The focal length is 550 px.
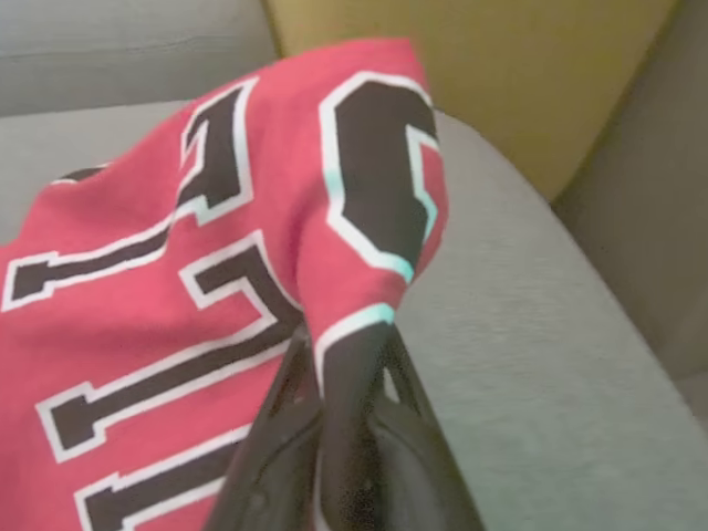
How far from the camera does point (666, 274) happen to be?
549mm

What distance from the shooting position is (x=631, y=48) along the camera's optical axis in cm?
46.9

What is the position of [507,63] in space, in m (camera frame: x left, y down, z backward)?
(-0.119, -0.158, -0.436)

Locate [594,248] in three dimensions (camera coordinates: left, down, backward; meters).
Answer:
(-0.275, -0.019, -0.632)

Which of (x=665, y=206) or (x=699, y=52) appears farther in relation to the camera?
(x=665, y=206)

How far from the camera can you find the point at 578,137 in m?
0.533

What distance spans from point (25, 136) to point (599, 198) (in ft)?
1.808

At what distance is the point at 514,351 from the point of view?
23.0 centimetres

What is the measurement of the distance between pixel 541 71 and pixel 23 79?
0.395m

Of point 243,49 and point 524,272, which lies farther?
point 243,49

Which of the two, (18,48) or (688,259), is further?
(688,259)

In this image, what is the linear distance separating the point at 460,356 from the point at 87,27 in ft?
1.224

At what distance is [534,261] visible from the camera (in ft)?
0.909

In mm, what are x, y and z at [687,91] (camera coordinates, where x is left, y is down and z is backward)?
(-290, -152, -484)

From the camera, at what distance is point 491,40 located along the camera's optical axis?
0.417 m

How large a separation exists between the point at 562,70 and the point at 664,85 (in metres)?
0.117

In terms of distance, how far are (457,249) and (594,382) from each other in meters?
0.088

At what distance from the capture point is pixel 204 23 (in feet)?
1.450

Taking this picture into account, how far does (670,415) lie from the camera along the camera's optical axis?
0.214 metres

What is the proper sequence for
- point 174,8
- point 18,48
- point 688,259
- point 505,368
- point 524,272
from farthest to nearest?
point 688,259 > point 174,8 > point 18,48 > point 524,272 > point 505,368

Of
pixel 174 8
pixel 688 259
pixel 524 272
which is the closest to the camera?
pixel 524 272

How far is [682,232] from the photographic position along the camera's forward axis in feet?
1.709

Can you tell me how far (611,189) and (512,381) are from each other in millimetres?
448
